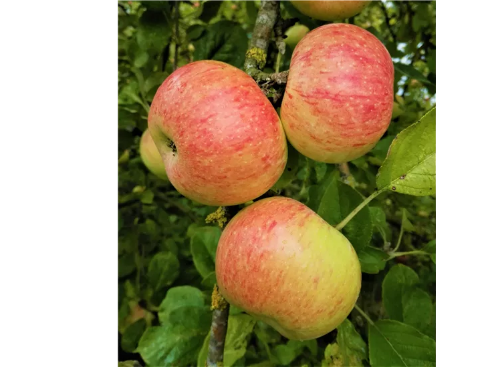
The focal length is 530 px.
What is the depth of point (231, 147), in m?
0.248
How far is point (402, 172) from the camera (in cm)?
28.4
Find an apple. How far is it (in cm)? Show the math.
Pixel: (217, 134)
Opposite edges: (176, 70), (256, 198)
Apparent size = sqrt((256 - 176)^2 + (198 - 70)^2) = 151 px
True size ≈ 7.3 cm
Distance = focal length * true size / apparent size = 530 * 7.3 / 151 = 25.6 cm
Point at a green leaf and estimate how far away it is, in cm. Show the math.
Pixel: (412, 159)
Opposite edges: (400, 192), (433, 107)
Apparent size = sqrt((433 - 400)^2 + (192 - 107)^2) = 91 px
True size ≈ 4.8 cm
Distance = focal length * true size / apparent size = 530 * 4.8 / 91 = 28.0 cm
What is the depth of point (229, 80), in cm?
25.8
